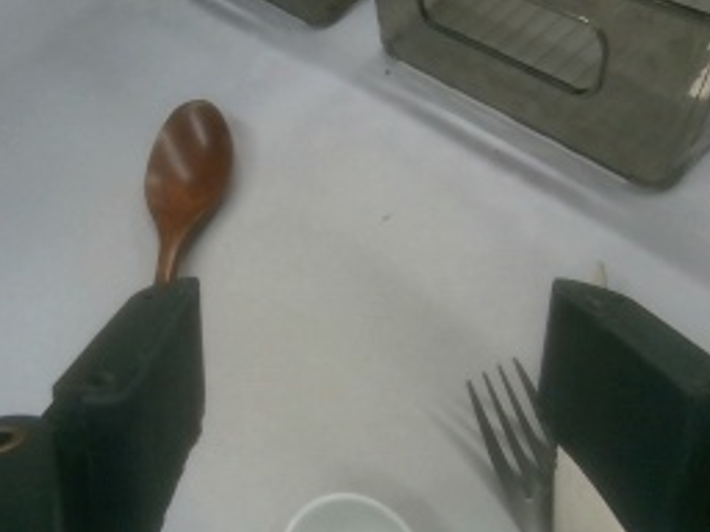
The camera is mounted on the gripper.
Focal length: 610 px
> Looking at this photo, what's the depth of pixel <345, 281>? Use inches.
The depth is 9.3 inches.
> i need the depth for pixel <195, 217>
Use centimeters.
Its depth is about 25.1 centimeters.
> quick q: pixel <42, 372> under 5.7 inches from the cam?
No
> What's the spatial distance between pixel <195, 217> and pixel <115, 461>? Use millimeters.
Estimated: 195 millimeters.
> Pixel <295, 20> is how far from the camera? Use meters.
Somewhere near 0.326 meters.
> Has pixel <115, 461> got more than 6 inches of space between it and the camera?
No
